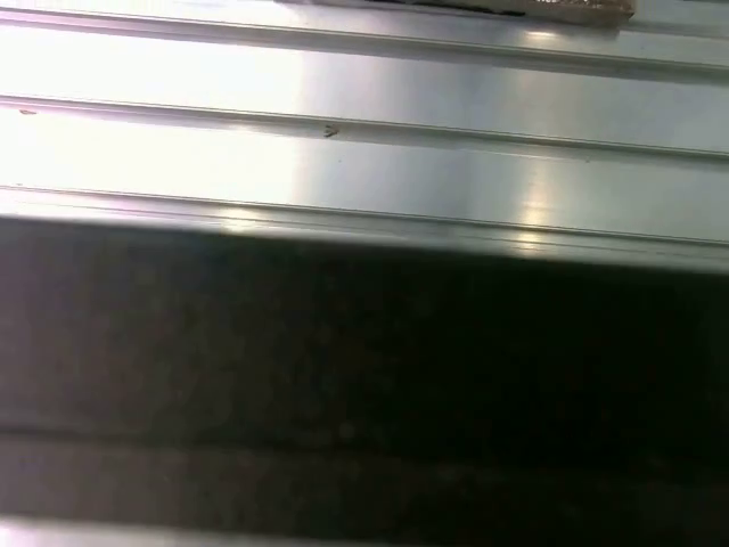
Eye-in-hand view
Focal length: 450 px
From where the picture was taken, point column 579, row 87 is about 7.8 in away.
From where the picture was taken, point column 111, row 174 is about 7.5 in away.
The camera's distance to point column 582, row 60 comes out to 7.8 in.
Measured from the camera, point column 567, row 204 is 7.6 in away.
The 3D distance between point column 195, row 52 and point column 111, row 174 comes to 2.5 in.
The depth of point column 681, row 201 is 7.6 in.
The direct distance between point column 681, row 201 and point column 547, row 22 works out to 3.9 in.
